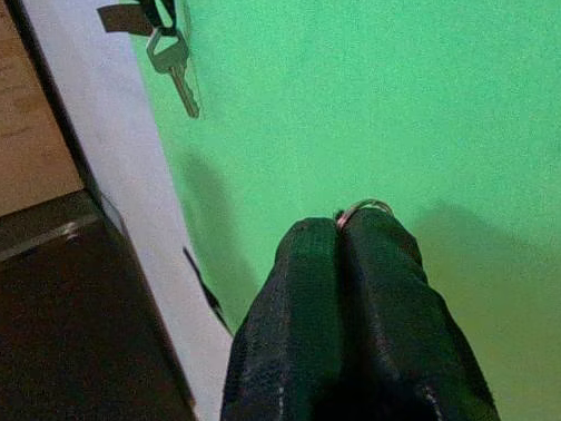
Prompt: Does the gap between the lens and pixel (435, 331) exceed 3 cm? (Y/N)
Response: Y.

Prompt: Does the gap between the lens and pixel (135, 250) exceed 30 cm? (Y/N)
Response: Y.

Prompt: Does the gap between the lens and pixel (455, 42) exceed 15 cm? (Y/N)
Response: N.

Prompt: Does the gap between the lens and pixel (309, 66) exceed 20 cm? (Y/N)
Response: N.

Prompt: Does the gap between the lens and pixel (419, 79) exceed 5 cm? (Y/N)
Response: Y.

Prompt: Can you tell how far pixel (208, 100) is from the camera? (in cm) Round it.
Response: 21 cm.

